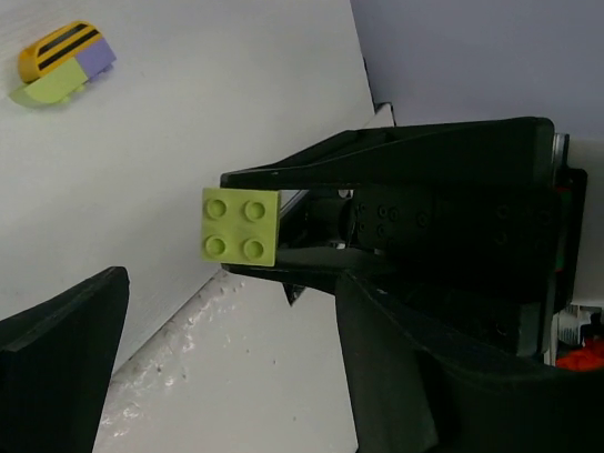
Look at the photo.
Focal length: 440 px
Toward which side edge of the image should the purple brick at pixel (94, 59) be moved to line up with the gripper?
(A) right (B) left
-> A
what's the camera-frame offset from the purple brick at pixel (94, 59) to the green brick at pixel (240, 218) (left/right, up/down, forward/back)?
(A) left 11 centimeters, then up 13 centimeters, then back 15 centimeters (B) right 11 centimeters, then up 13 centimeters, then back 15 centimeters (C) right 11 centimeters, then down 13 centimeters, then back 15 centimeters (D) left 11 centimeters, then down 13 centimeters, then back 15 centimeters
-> C
